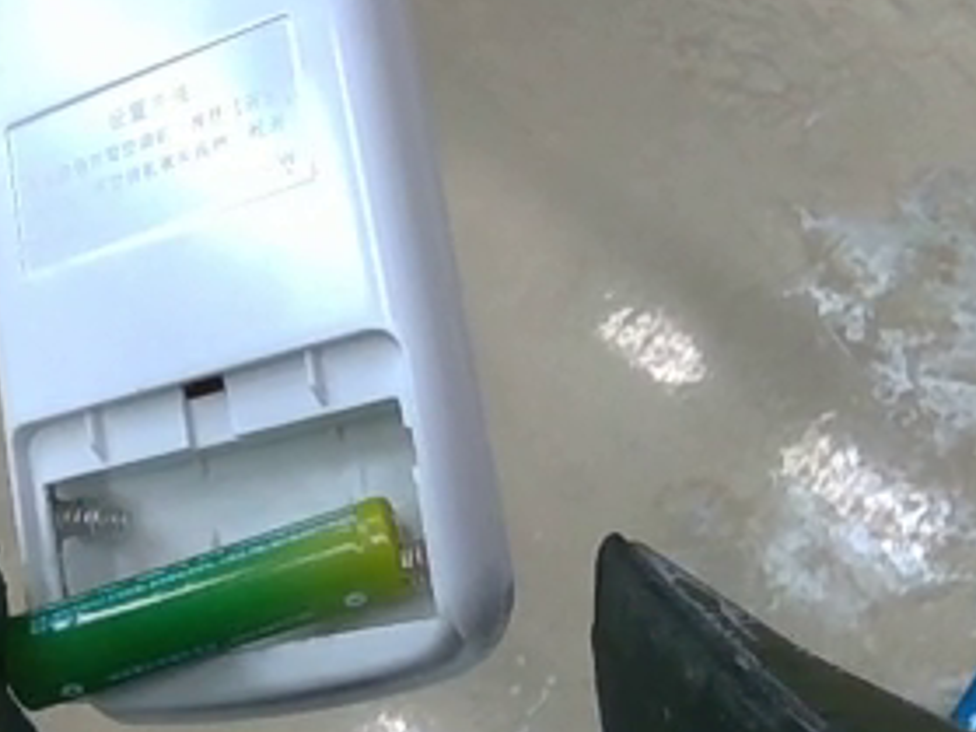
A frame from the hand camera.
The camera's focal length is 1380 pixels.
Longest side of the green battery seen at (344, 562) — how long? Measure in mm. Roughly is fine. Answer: About 44 millimeters
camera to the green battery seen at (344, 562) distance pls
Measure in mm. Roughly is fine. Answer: About 132 millimeters
